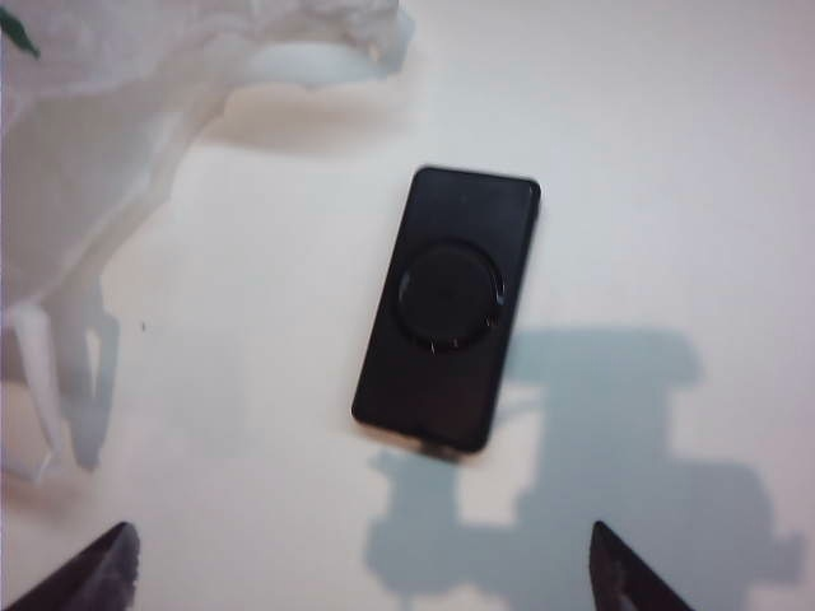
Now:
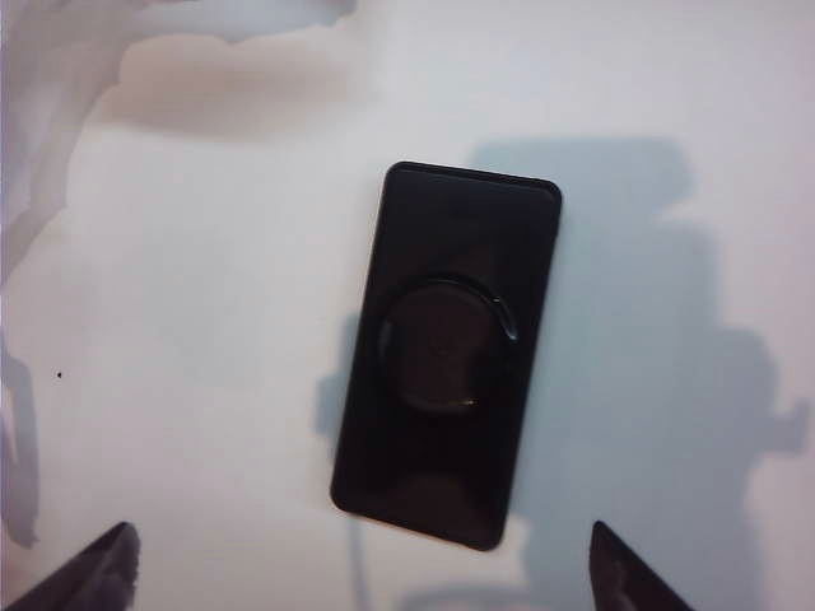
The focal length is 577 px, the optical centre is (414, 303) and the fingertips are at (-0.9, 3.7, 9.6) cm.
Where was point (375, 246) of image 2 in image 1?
[402, 222]
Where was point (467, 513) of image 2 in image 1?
[458, 420]
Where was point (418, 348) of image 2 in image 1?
[429, 291]
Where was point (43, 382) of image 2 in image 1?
[129, 334]
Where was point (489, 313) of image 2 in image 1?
[483, 268]
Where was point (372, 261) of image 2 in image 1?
[399, 233]
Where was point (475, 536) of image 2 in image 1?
[462, 438]
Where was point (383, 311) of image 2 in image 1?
[405, 265]
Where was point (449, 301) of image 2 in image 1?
[454, 259]
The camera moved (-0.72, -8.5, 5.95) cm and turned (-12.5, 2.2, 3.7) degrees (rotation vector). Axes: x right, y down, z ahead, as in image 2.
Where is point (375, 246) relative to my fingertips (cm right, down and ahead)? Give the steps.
In image 1: (402, 222)
Lens distortion: small
Without the rotation = (402, 222) rotated by (12.5, -2.2, -3.7) degrees = (369, 89)
Parallax in y = 89 - 246 = -157 px
Pixels from centre = 89 - 303 = -214 px
Depth = (focal length * move down - pixels from centre * move ahead) / parallax = (577 * (-8.5) - (-214) * 5.95) / (-157) = (-4904.5 - (-1273.3)) / (-157) = -3631.2 / (-157) = 23.1 cm
Right of the camera = (x - centre x) * depth / focal length = (375 - 414) * 23.1 / 577 = -1.6 cm
Down from the camera = (y - centre y) * depth / focal length = (246 - 303) * 23.1 / 577 = -2.3 cm
Offset = (right, down, depth) - fingertips = (-1.6, -2.3, 23.1) - (-0.9, 3.7, 9.6) = (-0.7, -6.0, 13.5) cm
Between the fingers? no
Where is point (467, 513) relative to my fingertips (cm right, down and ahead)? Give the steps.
In image 1: (458, 420)
Lens distortion: small
Without the rotation = (458, 420) rotated by (12.5, -2.2, -3.7) degrees = (438, 290)
Parallax in y = 290 - 513 = -223 px
Pixels from centre = 290 - 303 = -13 px
Depth = (focal length * move down - pixels from centre * move ahead) / parallax = (577 * (-8.5) - (-13) * 5.95) / (-223) = (-4904.5 - (-77.35)) / (-223) = -4827.15 / (-223) = 21.6 cm
Right of the camera = (x - centre x) * depth / focal length = (467 - 414) * 21.6 / 577 = 2.0 cm
Down from the camera = (y - centre y) * depth / focal length = (513 - 303) * 21.6 / 577 = 7.9 cm
Offset = (right, down, depth) - fingertips = (2.0, 7.9, 21.6) - (-0.9, 3.7, 9.6) = (2.9, 4.2, 12.0) cm
Between the fingers? no
